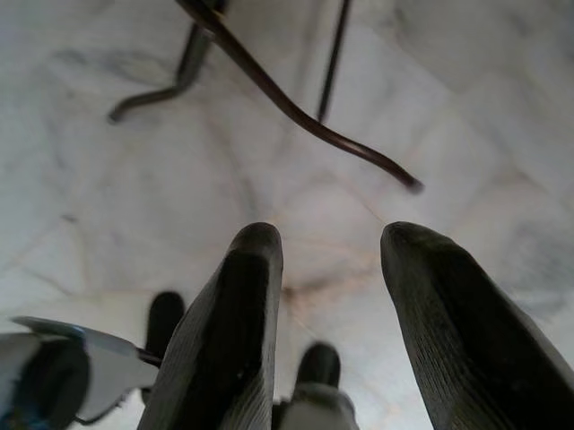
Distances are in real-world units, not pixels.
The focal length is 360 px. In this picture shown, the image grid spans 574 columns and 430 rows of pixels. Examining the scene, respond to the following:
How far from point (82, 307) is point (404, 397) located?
1.978ft

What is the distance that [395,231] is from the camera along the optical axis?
95mm

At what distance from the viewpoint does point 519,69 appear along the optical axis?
0.839 metres

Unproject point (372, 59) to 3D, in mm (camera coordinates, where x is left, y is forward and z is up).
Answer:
(-194, 810, 349)

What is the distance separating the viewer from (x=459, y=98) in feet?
2.637

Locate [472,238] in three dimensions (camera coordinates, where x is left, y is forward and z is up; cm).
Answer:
(-34.0, 65.8, -4.6)

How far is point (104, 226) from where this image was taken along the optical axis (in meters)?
0.735

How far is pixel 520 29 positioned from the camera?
2.806 ft

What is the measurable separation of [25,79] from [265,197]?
67.6cm

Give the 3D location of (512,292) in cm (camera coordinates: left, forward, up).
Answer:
(-39.9, 63.3, -13.9)

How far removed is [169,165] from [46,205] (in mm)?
283

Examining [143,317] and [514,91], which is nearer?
[143,317]

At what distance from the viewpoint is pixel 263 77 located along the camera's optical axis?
18.85 inches

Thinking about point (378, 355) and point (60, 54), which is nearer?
point (378, 355)

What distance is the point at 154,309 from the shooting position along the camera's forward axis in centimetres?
65.9

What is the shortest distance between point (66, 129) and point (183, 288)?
49.0 cm

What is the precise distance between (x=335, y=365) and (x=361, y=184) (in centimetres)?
33.1

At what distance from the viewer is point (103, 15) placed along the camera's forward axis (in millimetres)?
877

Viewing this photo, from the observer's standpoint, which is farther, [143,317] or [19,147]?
[19,147]

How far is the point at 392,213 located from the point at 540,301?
11.54 inches

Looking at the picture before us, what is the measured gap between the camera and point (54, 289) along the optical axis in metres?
0.694
